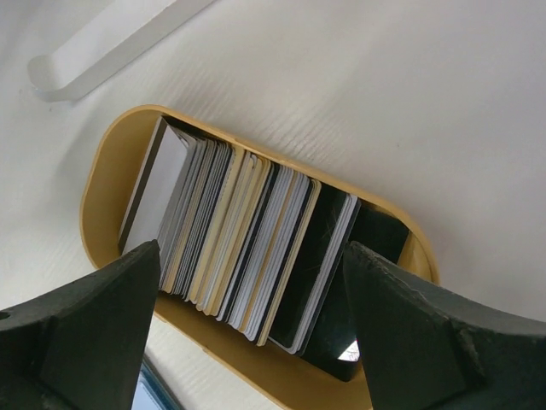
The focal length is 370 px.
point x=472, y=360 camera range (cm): 6.2
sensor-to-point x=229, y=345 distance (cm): 18.6
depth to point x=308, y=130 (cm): 20.3
